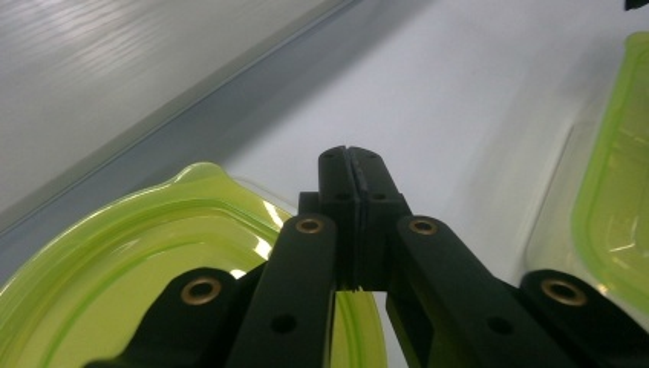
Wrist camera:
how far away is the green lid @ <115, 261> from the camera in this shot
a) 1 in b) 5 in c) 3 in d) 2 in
b
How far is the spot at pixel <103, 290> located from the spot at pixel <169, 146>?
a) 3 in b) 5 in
a
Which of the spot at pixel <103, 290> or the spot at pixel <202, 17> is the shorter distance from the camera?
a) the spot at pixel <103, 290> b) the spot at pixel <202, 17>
a
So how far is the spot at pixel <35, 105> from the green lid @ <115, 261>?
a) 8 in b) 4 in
b
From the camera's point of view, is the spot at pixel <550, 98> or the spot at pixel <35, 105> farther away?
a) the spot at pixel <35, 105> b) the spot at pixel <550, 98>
b
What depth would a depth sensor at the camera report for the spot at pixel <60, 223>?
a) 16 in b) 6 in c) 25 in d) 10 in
b
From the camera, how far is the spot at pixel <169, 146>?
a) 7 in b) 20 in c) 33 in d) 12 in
a
